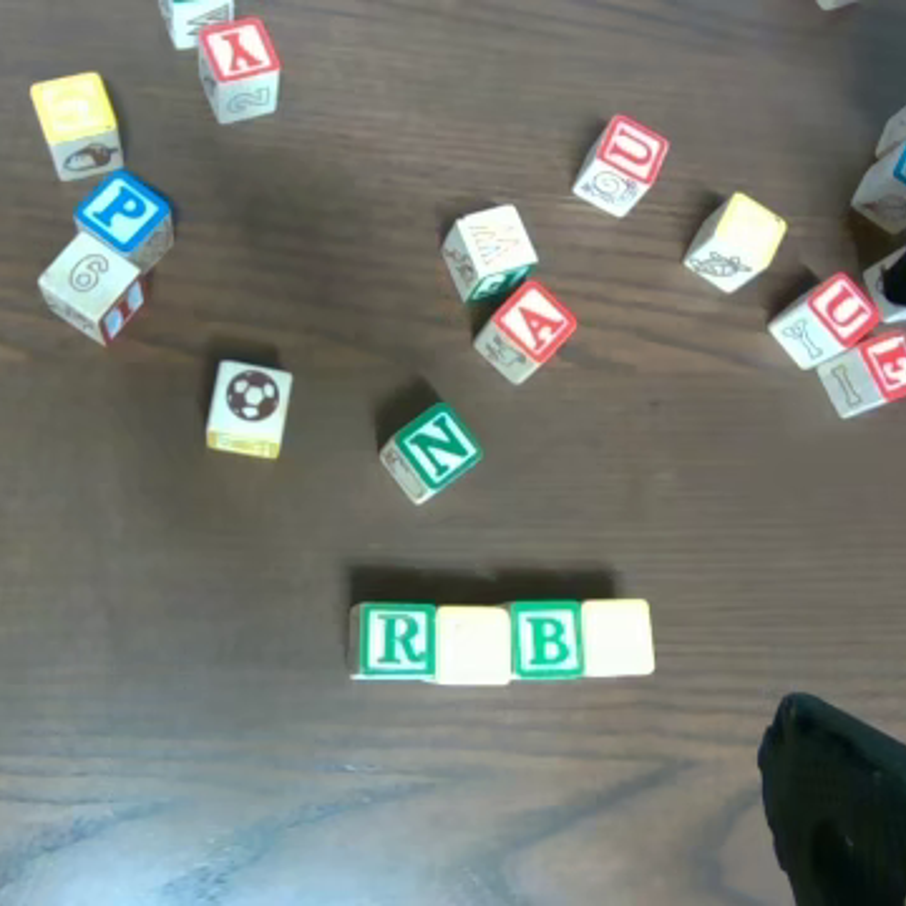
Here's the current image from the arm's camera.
### how about the cube at 71,99, up or down from the gripper axis in the gripper cam?
Up.

### Figure out whether the pale block at 474,627 lies left or right of the hand.
Right.

### Which way is the cube at 71,99 from the fingertips, left or right, and how far in millimeters? A rough figure will do.
123 millimetres to the left.

### What is the remaining forward travel for the fingers to reach the pale block at 474,627 in millimeters? A rough figure will do.
188 millimetres.

### depth of the cube at 71,99
Report lengths in millimeters. A rough figure will do.
348 millimetres.

